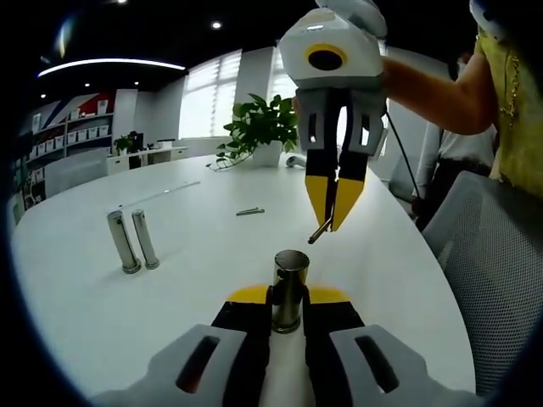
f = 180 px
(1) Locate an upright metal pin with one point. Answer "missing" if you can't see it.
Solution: 290,288
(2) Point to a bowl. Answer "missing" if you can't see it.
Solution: missing
